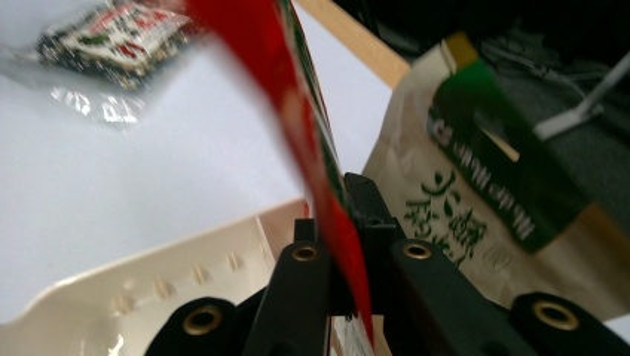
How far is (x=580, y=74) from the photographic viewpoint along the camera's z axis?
1.54 m

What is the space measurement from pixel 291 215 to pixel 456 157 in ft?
0.41

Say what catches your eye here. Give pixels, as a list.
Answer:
- green band (482, 193)
- red packet (312, 149)

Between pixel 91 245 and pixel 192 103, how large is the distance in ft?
0.57

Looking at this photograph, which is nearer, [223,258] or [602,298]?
[602,298]

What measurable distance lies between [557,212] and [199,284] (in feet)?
0.71

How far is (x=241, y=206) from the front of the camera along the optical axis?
27.9 cm

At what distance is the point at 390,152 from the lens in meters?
0.20

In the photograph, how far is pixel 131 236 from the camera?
257mm

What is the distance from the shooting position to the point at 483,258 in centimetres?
14.7

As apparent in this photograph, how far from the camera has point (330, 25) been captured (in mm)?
480

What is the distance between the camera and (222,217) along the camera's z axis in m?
0.27

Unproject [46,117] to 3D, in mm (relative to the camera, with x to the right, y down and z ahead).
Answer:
(-273, -61, 327)

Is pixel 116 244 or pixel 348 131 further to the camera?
pixel 348 131

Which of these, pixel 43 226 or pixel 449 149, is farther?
pixel 43 226

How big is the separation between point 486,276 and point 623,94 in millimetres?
1962

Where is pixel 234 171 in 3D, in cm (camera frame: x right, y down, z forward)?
(-7.5, -0.6, 30.0)

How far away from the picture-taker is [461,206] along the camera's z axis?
0.15 metres
